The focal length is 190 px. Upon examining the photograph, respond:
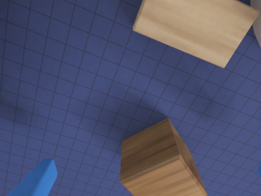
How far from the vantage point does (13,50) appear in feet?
0.305

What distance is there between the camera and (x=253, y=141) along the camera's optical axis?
0.118 meters

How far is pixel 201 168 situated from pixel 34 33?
0.130 meters

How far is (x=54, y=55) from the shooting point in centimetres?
9.4

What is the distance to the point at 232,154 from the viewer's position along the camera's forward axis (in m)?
0.123

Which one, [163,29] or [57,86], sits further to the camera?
[57,86]

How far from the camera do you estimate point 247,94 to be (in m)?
0.103

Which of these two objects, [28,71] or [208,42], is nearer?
[208,42]

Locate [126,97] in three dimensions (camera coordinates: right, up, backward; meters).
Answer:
(-0.002, 0.000, -0.104)

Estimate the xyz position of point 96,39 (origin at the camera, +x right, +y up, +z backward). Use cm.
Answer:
(-1.7, 2.8, -9.0)

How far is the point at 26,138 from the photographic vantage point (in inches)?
4.65

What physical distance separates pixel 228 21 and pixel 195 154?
0.084 meters

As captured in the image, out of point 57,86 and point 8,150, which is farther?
point 8,150

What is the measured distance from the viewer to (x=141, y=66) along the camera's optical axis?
96 mm

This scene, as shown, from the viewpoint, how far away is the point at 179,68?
97 mm

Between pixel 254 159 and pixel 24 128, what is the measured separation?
15.1cm

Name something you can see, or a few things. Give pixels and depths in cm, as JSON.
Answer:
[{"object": "block", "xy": [159, 164], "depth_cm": 8.5}]

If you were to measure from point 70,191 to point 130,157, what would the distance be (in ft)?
0.239
